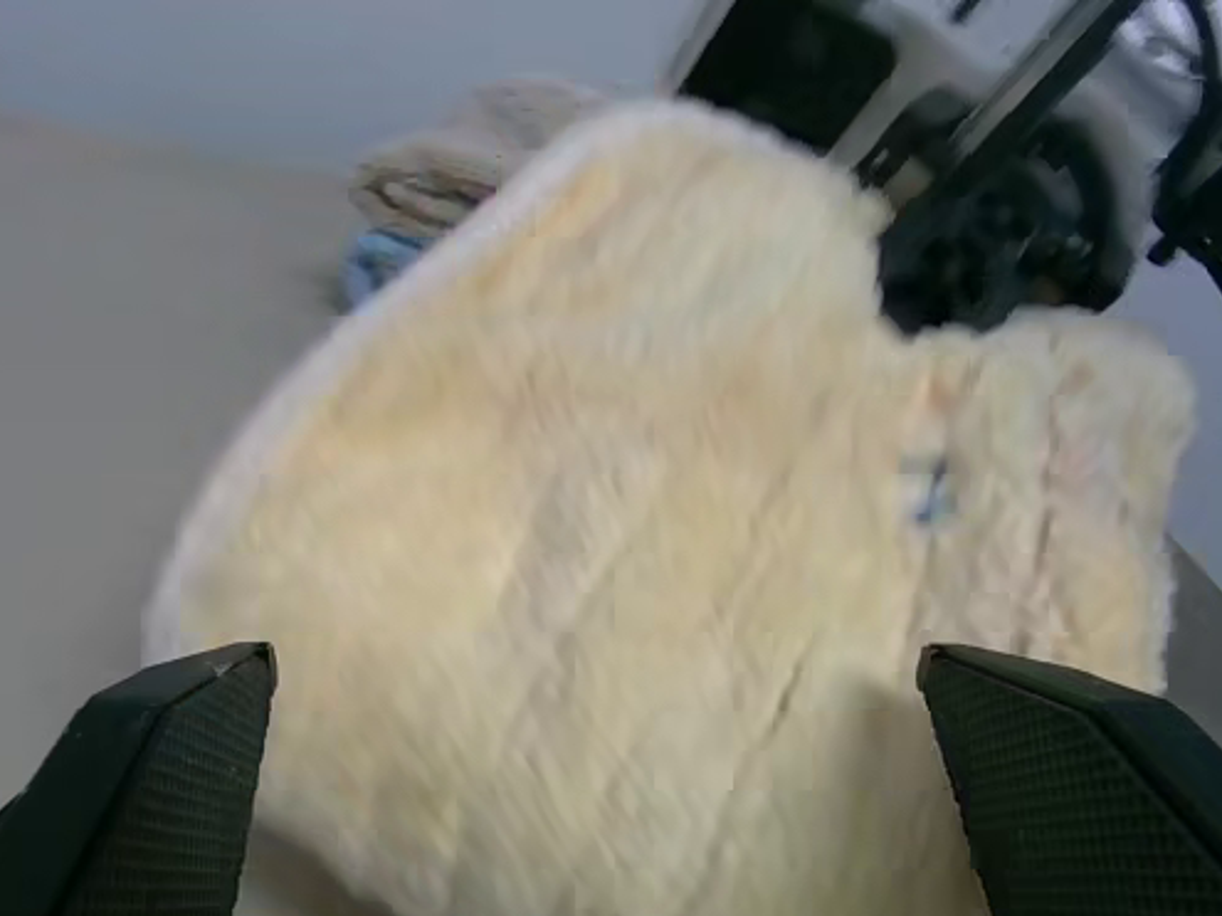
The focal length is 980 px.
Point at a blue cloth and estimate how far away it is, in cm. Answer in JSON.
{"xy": [383, 253], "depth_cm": 38.3}
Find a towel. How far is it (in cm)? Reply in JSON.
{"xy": [603, 529], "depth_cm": 12.1}
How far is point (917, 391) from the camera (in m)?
0.135
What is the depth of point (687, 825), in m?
0.102
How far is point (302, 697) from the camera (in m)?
0.111
